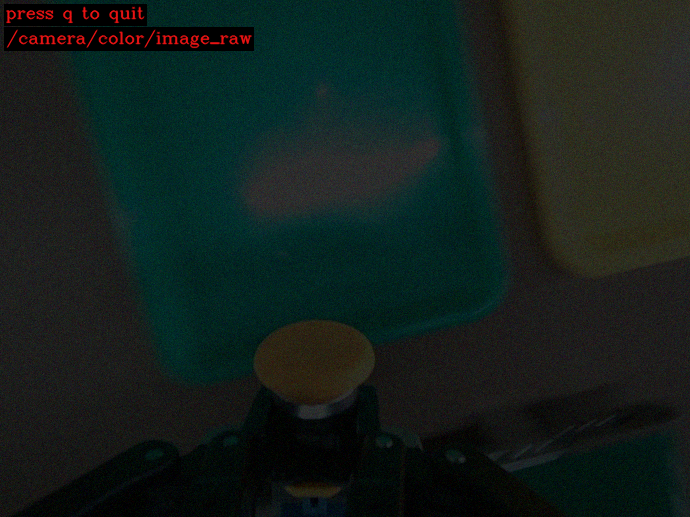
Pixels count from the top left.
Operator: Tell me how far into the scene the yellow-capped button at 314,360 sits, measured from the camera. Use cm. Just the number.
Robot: 13.1
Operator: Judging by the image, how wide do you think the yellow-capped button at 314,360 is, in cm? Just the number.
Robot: 3.9
